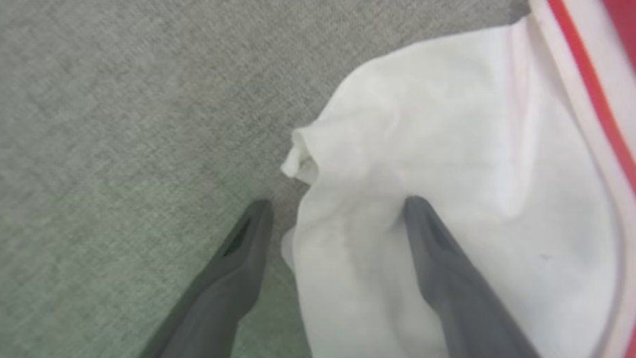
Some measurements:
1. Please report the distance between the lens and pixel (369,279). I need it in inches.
It's about 3.8 inches away.
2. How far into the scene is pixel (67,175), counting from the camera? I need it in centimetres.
I'd say 9.6 centimetres.
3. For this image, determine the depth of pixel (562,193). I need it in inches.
It's roughly 4.1 inches from the lens.
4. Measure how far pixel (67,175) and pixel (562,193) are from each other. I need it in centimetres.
Roughly 14.8 centimetres in a straight line.
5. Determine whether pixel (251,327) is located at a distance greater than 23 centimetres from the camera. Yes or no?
No
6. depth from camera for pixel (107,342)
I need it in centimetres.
9.4 centimetres.
